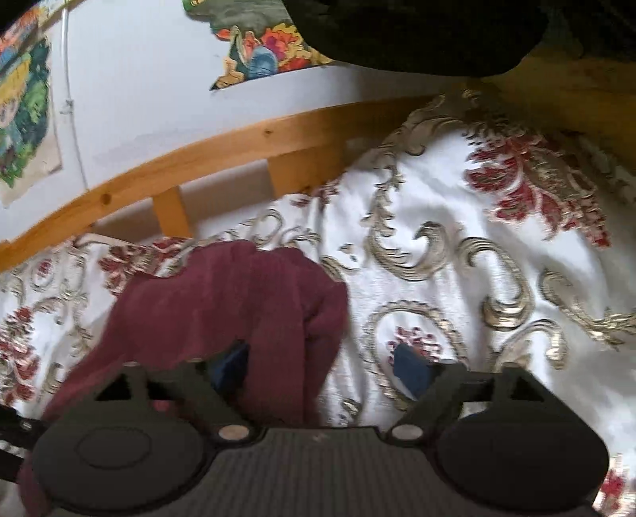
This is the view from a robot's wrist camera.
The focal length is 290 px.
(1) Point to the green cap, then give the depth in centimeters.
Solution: not in this picture
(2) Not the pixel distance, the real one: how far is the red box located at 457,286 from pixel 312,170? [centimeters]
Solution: not visible
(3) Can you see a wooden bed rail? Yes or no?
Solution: yes
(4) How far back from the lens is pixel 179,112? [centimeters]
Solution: about 40.3 cm
